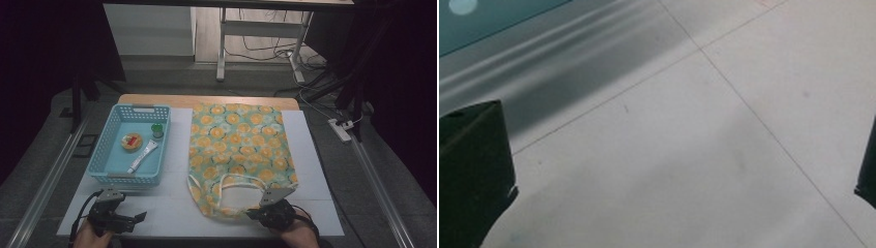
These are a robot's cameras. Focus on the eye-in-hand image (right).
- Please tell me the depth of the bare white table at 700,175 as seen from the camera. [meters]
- 0.131 meters
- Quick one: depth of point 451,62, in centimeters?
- 13.5 centimeters
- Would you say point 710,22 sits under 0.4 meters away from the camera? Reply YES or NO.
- YES
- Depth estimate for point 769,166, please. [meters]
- 0.136 meters
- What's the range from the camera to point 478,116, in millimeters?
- 76 millimeters
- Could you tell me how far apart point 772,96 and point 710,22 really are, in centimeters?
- 4.2 centimeters
